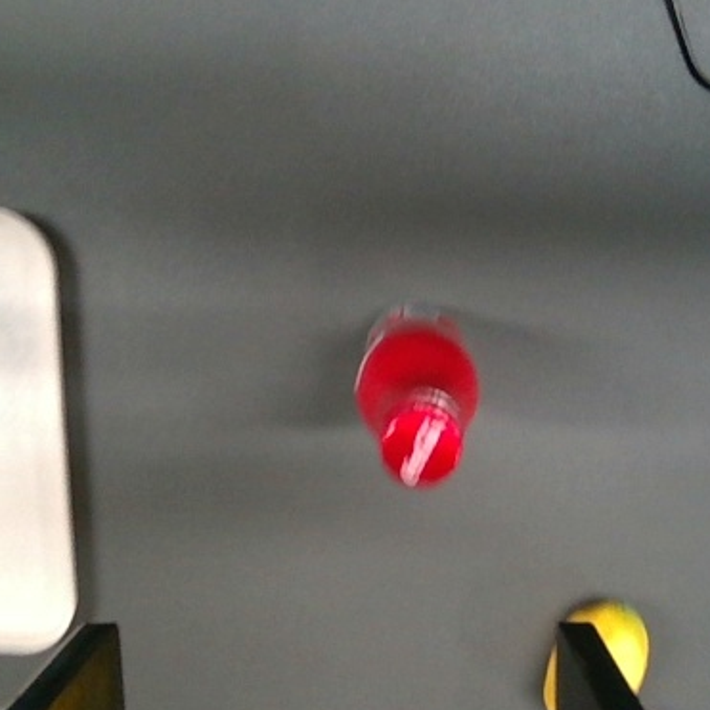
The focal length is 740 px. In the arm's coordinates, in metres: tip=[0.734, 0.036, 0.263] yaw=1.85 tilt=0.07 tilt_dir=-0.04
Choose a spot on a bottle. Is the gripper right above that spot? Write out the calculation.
Bottle: at (412, 420)
Where the gripper would land: (371, 386)
Offset right in the picture: about 0.020 m
Offset up in the picture: about 0.026 m (as if seen from straight overhead; perspective puts the point's pixel below the landing spot)
Picture right, in the arm's axes = (cos(yaw), sin(yaw)) = (cos(1.85), sin(1.85)) = (-0.276, 0.961)
Picture up, in the arm's axes = (-sin(yaw), cos(yaw)) = (-0.961, -0.276)
Move = offset right * picture right + offset up * picture up = 0.020 * (-0.276, 0.961) + 0.026 * (-0.961, -0.276) = (-0.031, 0.012) m
Goal = tip + move = (0.734, 0.036) + (-0.031, 0.012) = (0.703, 0.048) m
Distance to move = sqrt((-0.031)^2 + 0.012^2) = 0.033 m
Lined up (within 0.02 m)? 0.033 >= 0.02, so no
